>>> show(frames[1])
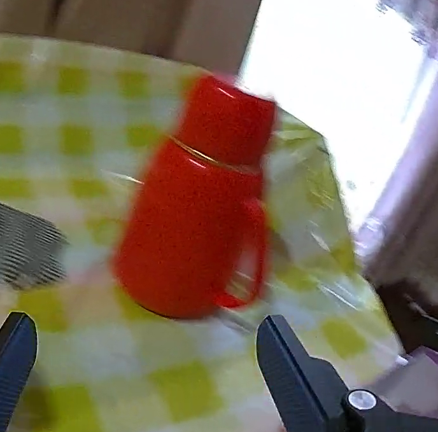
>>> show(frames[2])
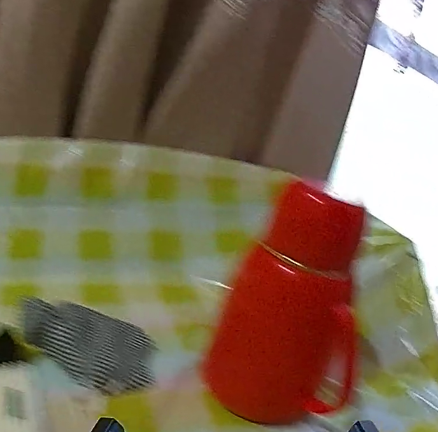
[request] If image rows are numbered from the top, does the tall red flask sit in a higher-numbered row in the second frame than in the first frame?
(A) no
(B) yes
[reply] (B) yes
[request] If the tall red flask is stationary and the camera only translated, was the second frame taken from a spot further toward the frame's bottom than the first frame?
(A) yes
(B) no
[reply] (B) no
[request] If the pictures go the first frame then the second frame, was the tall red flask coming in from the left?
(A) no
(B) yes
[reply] (B) yes
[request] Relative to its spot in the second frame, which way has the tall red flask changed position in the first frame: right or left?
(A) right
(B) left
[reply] (B) left
